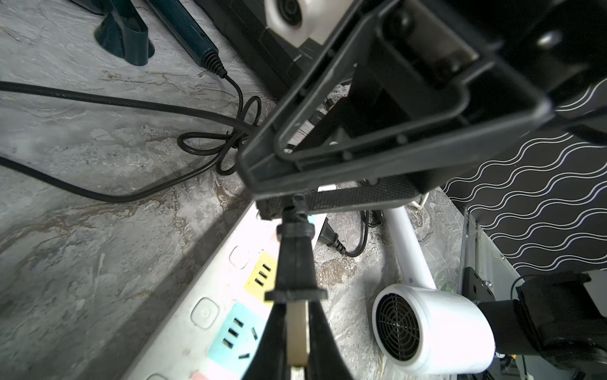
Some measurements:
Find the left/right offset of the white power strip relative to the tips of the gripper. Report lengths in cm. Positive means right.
-6.1
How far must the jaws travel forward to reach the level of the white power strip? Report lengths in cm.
1.4
